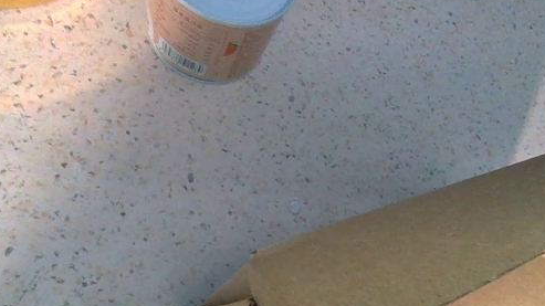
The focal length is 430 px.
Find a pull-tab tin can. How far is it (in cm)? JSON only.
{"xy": [219, 3], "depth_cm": 20.3}
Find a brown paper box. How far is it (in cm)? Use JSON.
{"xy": [420, 286], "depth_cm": 10.0}
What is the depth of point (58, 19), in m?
0.233
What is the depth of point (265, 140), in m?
0.264
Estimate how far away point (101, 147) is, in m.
0.228
